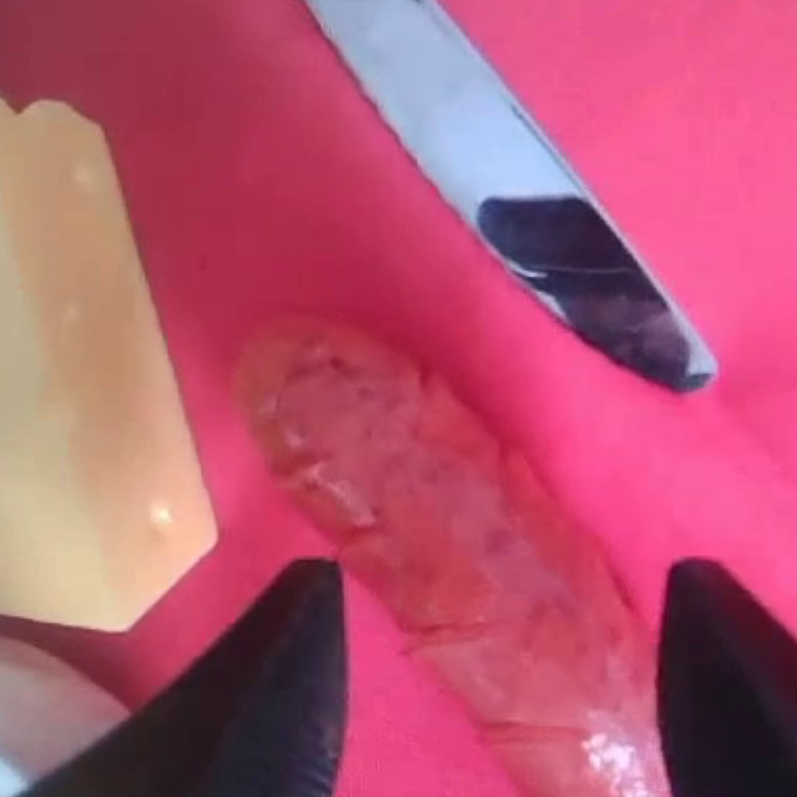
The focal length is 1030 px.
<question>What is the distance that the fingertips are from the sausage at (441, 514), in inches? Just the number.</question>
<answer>0.7</answer>
